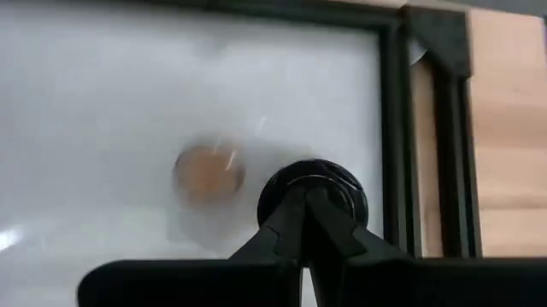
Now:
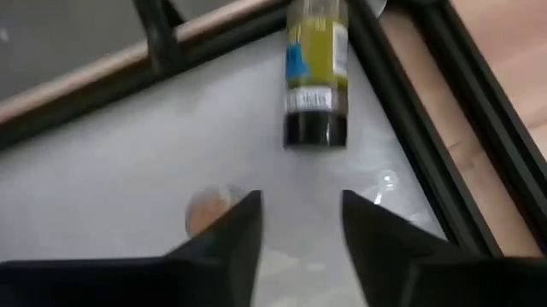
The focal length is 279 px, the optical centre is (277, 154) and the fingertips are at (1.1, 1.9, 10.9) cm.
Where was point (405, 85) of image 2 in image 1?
[409, 129]
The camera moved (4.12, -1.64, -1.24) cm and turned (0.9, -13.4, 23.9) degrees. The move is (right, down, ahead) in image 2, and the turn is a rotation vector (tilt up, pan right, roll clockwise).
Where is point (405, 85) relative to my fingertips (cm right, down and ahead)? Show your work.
Same point in image 1: (409, 129)
Lens distortion: small
Without the rotation = (409, 129) rotated by (-0.9, 13.4, -23.9) degrees = (473, 56)
Shift in x = 473 − 405 = 68 px
Pixels from centre = 473 − 277 = 196 px
Depth = (focal length × move right − pixels from centre × move ahead) ÷ shift = (279 × 4.12 − 196 × (-1.24)) ÷ 68 = (1149.48 − (-243.04)) ÷ 68 = 1392.52 ÷ 68 = 20.5 cm
Right of the camera = (x − centre x) × depth ÷ focal length = (405 − 277) × 20.5 ÷ 279 = 9.4 cm
Down from the camera = (y − centre y) × depth ÷ focal length = (85 − 154) × 20.5 ÷ 279 = -5.1 cm
From the fingertips = (right, down, depth) − fingertips = (9.4, -5.1, 20.5) − (1.1, 1.9, 10.9) = (8.3, -7.0, 9.6) cm
If I closed now, would that point be between the fingertips? no
